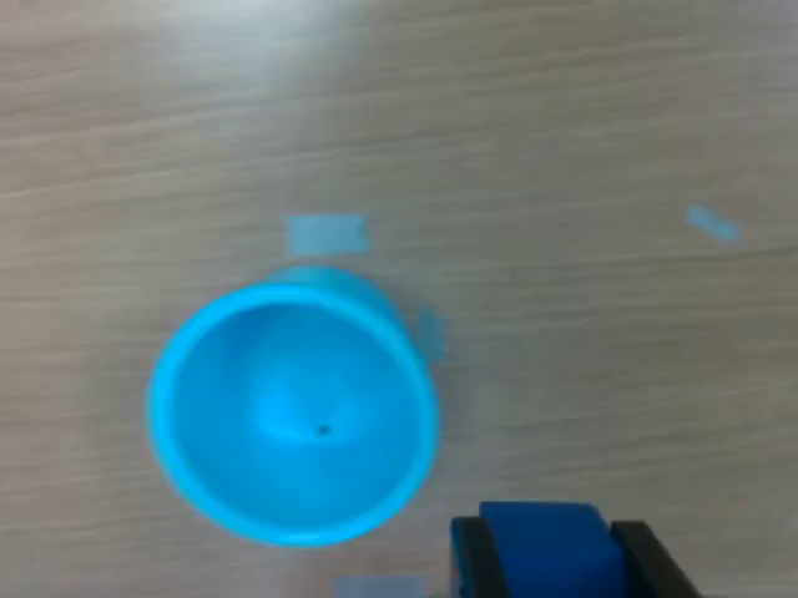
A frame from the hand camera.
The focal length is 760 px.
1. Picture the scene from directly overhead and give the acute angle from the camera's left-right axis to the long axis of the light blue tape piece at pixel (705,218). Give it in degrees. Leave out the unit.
28
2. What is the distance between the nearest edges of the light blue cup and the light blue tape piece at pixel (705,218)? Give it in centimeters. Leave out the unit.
12.1
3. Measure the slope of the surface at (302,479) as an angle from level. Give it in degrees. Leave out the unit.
89
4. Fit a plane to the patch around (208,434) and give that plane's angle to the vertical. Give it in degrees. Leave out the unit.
3
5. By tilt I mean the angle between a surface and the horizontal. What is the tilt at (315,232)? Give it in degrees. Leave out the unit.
0
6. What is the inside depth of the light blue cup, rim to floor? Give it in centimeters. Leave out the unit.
7.3
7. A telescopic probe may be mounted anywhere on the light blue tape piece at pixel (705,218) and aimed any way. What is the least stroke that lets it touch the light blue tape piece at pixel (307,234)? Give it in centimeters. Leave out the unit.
13.0
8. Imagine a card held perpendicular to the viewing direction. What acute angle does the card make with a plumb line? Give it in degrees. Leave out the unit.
75
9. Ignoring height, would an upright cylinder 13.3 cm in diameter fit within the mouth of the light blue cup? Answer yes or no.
no
